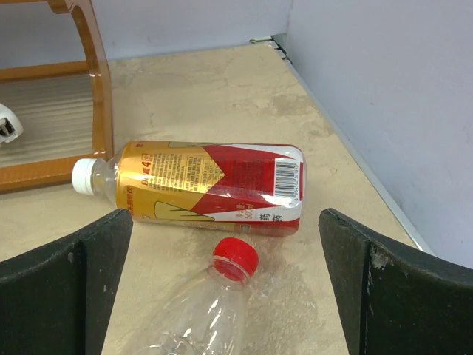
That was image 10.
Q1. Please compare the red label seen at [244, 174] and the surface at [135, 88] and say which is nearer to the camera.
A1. red label seen at [244, 174]

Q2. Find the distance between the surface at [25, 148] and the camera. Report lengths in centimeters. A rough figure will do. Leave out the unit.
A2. 32

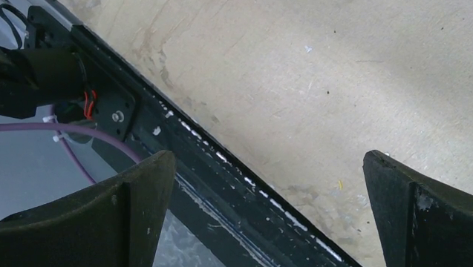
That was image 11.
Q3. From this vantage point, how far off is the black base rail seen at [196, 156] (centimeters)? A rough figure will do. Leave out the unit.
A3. 35

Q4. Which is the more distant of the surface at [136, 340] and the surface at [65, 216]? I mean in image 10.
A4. surface at [65, 216]

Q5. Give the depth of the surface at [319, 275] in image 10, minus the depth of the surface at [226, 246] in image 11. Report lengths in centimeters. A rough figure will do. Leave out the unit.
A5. -10

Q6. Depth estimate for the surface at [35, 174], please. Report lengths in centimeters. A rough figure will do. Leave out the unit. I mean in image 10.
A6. 27

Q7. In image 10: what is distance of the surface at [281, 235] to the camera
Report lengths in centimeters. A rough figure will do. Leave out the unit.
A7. 26

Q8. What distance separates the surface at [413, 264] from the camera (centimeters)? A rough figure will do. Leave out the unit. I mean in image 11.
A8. 10

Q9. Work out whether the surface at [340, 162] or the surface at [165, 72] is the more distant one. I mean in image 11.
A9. surface at [165, 72]

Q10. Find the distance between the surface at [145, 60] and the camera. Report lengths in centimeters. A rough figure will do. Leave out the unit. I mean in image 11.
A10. 35

